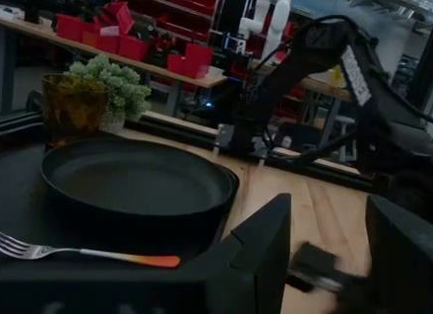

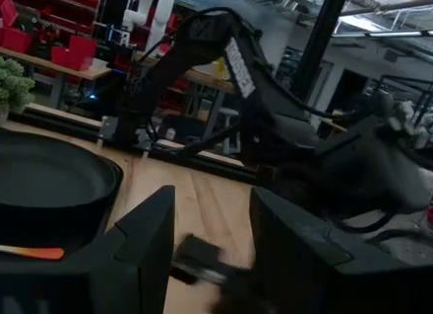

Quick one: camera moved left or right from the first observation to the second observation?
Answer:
Right
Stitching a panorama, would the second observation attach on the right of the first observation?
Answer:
Yes
